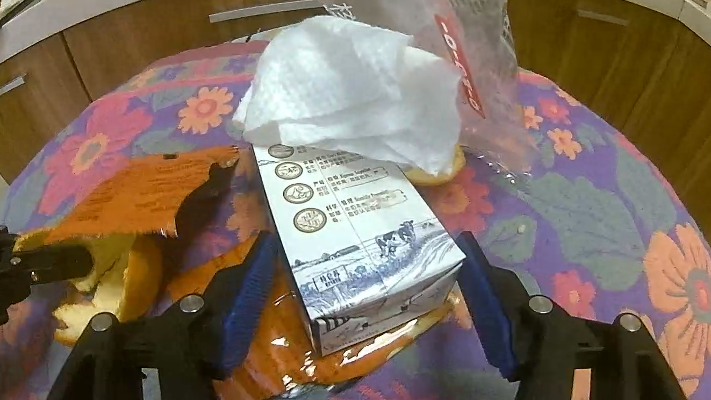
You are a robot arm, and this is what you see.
Can I get the width of the white paper towel? (Unit: inches)
1.9 inches
How far away from the viewer does the white paper towel sit? (Unit: inches)
4.9 inches
How long would a straight line from the floral cloth near (595,231) to the white paper towel near (335,84) be? (Unit: inches)
6.5 inches
